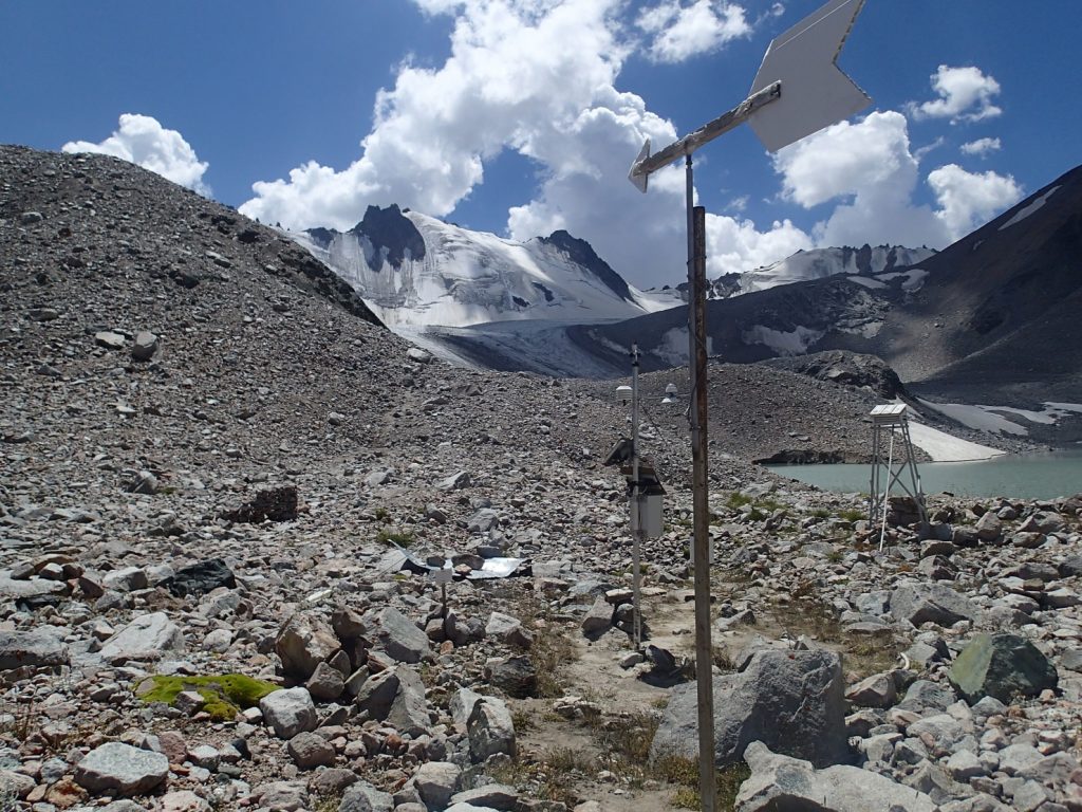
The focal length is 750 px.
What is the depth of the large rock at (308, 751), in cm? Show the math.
Edge pixels: (287, 750), (335, 750)
Real span ≈ 32.3 cm
Apparent span = 335 - 287 = 48 px
Distance = focal length × real span / apparent span = 750 × 32.3 / 48 = 504.7 cm
